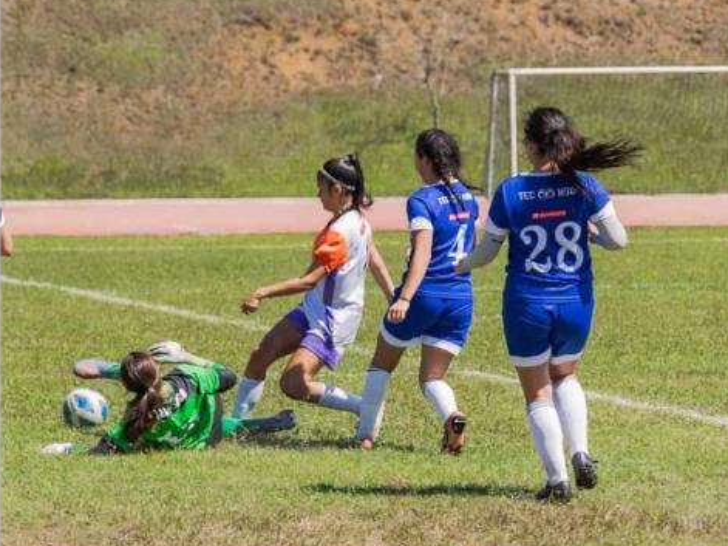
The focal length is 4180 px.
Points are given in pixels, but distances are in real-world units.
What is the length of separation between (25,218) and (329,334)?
38258mm

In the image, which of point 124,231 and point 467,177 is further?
point 467,177

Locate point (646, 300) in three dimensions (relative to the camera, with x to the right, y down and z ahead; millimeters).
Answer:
(2300, 226, 34102)

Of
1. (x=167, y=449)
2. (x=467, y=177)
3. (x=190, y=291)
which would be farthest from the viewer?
(x=467, y=177)

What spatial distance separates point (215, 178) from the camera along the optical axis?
7507 centimetres

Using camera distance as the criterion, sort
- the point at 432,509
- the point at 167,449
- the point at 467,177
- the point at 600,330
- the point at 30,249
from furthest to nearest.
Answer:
the point at 467,177 > the point at 30,249 > the point at 600,330 > the point at 167,449 > the point at 432,509

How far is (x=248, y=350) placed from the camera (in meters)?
27.4

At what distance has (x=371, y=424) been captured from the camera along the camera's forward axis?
19934 millimetres

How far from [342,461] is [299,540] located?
3.99 meters

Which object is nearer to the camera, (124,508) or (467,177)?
(124,508)

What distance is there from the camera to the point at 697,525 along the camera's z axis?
50.5 feet

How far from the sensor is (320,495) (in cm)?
1663

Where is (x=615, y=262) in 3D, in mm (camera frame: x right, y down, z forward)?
(2549, -110, 42422)

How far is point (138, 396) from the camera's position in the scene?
19.2m

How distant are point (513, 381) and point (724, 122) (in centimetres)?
5321

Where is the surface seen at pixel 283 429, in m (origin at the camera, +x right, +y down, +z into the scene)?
(-0.40, 0.77, 20.63)

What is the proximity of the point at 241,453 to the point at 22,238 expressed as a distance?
3180 cm

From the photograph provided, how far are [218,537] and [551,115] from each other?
2956mm

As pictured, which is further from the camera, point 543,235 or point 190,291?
point 190,291

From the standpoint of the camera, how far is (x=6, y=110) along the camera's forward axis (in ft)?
260

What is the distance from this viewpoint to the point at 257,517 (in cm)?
1556

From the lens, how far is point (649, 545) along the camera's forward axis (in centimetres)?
1467

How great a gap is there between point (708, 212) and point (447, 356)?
4197cm
